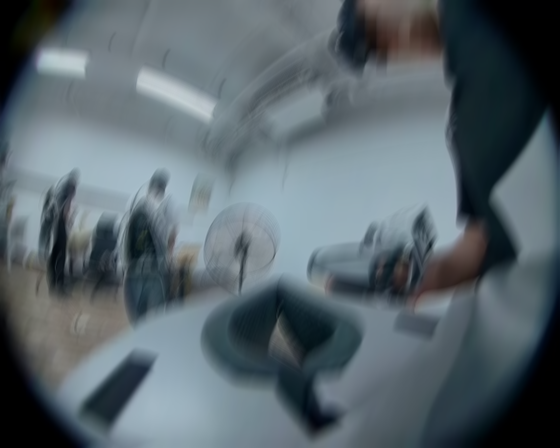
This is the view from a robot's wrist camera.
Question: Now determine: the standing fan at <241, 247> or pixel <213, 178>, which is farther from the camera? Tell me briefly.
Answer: Looks like pixel <213, 178>.

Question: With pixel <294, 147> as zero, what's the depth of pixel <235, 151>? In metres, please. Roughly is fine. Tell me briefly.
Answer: Pixel <235, 151> is farther by 1.0 metres.

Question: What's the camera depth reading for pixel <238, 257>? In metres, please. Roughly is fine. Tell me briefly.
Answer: 1.4 metres or so.

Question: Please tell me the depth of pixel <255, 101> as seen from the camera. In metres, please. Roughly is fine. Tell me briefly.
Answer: Approximately 1.5 metres.

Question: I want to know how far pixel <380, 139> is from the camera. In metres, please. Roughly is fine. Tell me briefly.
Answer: Depth: 1.2 metres.

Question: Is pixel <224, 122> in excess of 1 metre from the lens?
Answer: yep

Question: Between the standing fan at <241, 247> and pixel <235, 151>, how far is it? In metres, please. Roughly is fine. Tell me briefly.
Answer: Roughly 2.8 metres in a straight line.

